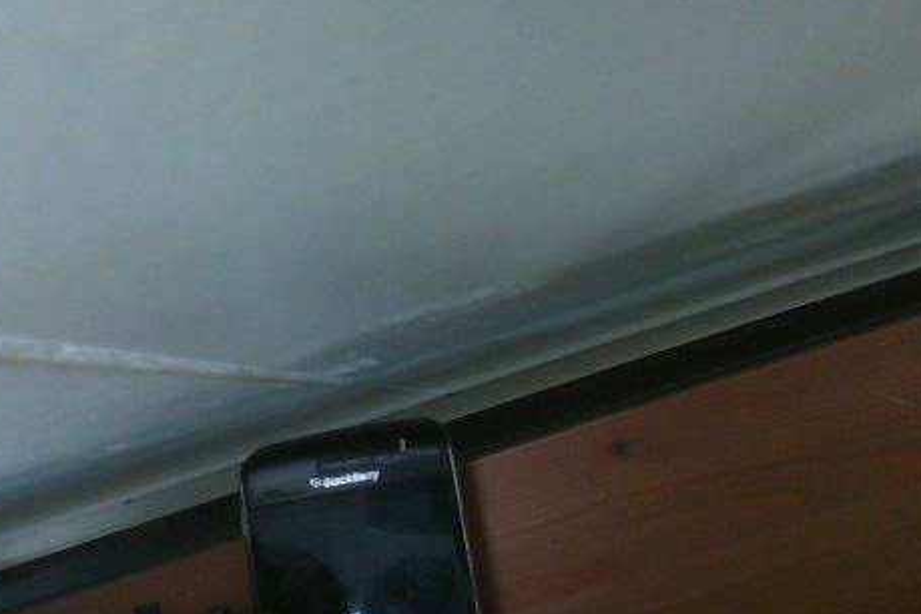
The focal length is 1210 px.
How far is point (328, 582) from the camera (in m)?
0.336
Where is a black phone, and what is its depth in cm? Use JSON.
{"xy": [362, 580], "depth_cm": 33.6}
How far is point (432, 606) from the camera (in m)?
0.335
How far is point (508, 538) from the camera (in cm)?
34.7
